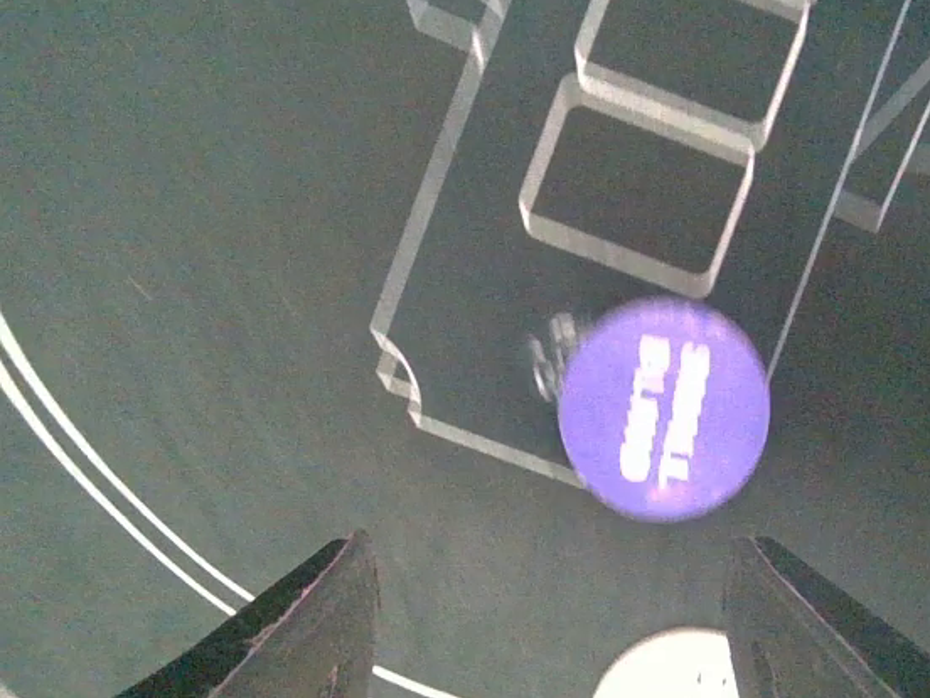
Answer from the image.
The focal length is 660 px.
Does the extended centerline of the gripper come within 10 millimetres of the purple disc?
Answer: No.
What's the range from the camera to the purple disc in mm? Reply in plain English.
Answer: Looks like 144 millimetres.
